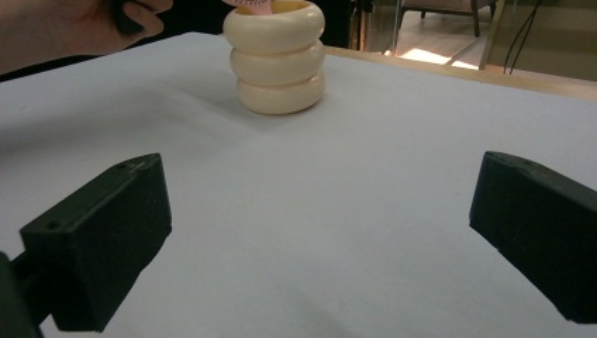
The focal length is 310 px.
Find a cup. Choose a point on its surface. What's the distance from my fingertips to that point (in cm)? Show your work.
Where the fingertips would meet: at (322, 186), depth ≈ 11.2 cm
Cup: at (276, 57), depth ≈ 29.5 cm
Forward = object depth − fingertip depth = 29.5 − 11.2 = 18.3 cm
Right of the fingertips ≈ -2.9 cm
Down from the fingertips ≈ -11.4 cm
Distance = √(forward² + right² + down²) = √(18.3² + (-2.9)² + (-11.4)²) = 21.8 cm
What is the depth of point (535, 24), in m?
1.17
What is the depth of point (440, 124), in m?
0.30
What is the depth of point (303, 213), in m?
0.21
